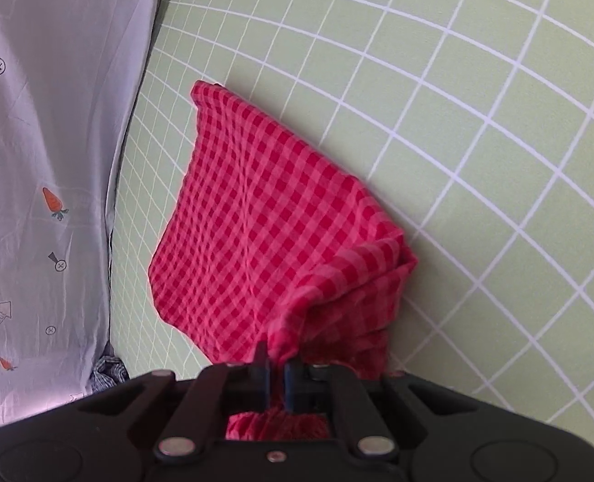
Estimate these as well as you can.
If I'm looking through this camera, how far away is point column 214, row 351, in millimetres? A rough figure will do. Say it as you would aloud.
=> three hundred thirty-three millimetres
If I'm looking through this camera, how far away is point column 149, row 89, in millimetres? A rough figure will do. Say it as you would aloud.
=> four hundred thirty-nine millimetres
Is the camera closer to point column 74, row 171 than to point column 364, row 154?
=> no
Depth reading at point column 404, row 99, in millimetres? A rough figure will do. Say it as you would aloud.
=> one hundred ninety millimetres
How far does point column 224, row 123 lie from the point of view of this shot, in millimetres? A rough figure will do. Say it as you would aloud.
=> two hundred ninety-two millimetres
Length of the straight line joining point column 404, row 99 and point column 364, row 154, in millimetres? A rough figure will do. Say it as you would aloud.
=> forty-five millimetres
